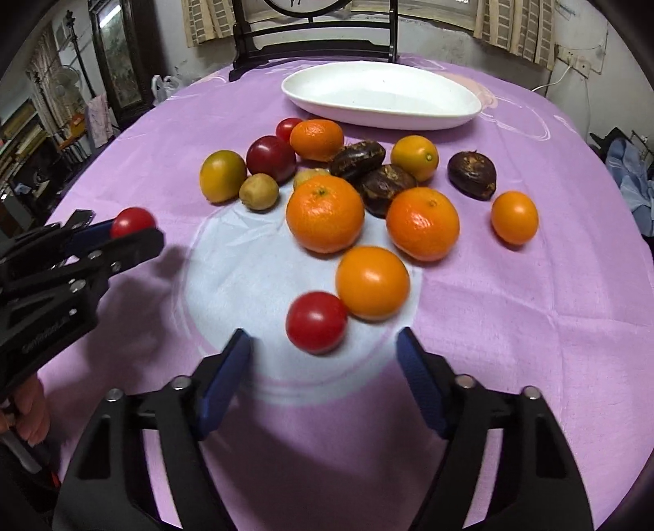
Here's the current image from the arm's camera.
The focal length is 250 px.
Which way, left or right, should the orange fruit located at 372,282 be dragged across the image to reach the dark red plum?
Left
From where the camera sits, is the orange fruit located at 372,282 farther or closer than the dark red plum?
Closer
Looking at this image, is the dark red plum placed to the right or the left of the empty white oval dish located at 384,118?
Left
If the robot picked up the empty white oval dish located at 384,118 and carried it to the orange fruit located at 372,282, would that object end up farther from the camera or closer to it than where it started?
Closer
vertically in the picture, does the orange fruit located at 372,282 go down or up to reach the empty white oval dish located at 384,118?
Up
